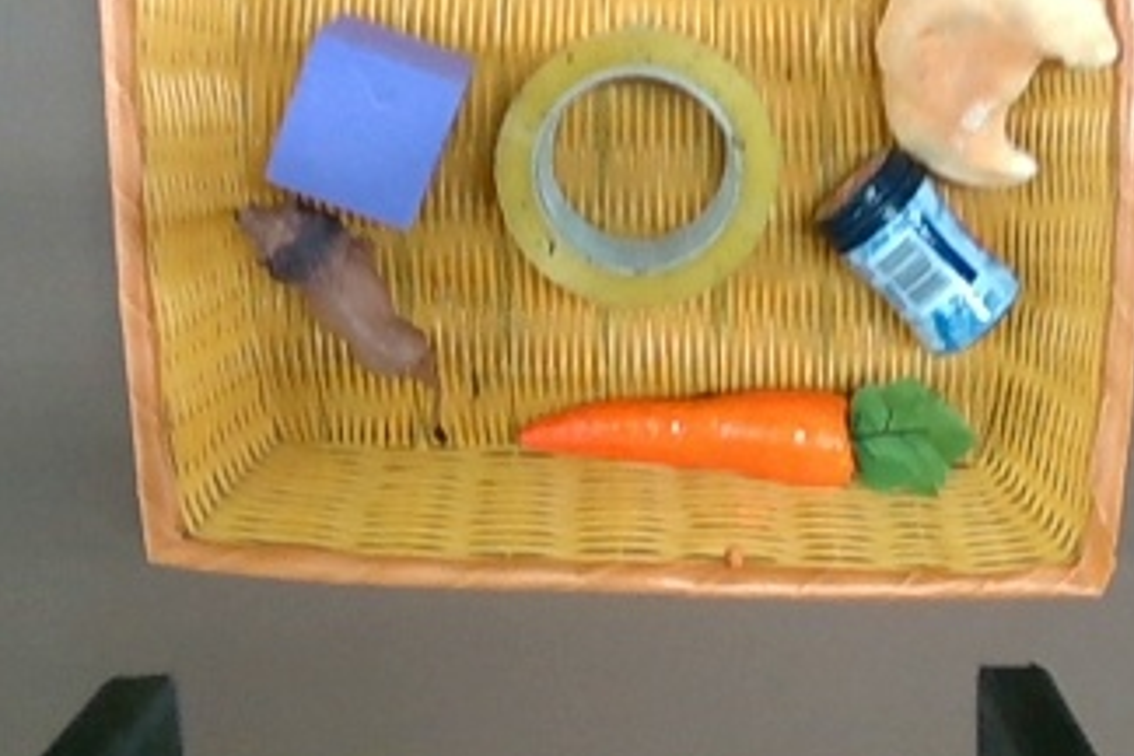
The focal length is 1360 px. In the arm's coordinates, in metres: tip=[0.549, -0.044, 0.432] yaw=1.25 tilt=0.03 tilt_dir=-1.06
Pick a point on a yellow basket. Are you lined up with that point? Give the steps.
Yellow basket: at (288, 463)
Where the gripper would land: (657, 203)
Offset right in the picture ≈ -0.159 m
Offset up in the picture ≈ -0.110 m
Picture right, in the arm's axes = (cos(yaw), sin(yaw)) = (cos(1.25), sin(1.25)) = (0.315, 0.949)
Picture up, in the arm's axes = (-sin(yaw), cos(yaw)) = (-0.949, 0.315)
Move = offset right · picture right + offset up · picture up = -0.159 · (0.315, 0.949) + (-0.110) · (-0.949, 0.315) = (0.054, -0.186) m
Goal = tip + move = (0.549, -0.044) + (0.054, -0.186) = (0.603, -0.230) m
Distance to move = √(0.054² + (-0.186)²) = 0.194 m
Lined up (within 0.02 m)? 0.194 ≥ 0.02, so no
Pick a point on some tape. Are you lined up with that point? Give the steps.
Tape: at (621, 271)
Where the gripper would land: (657, 203)
Offset right in the picture ≈ -0.014 m
Offset up in the picture ≈ -0.024 m
Picture right, in the arm's axes = (cos(yaw), sin(yaw)) = (cos(1.25), sin(1.25)) = (0.315, 0.949)
Picture up, in the arm's axes = (-sin(yaw), cos(yaw)) = (-0.949, 0.315)
Move = offset right · picture right + offset up · picture up = -0.014 · (0.315, 0.949) + (-0.024) · (-0.949, 0.315) = (0.018, -0.021) m
Goal = tip + move = (0.549, -0.044) + (0.018, -0.021) = (0.567, -0.065) m
Distance to move = √(0.018² + (-0.021)²) = 0.028 m
Lined up (within 0.02 m)? 0.028 ≥ 0.02, so no
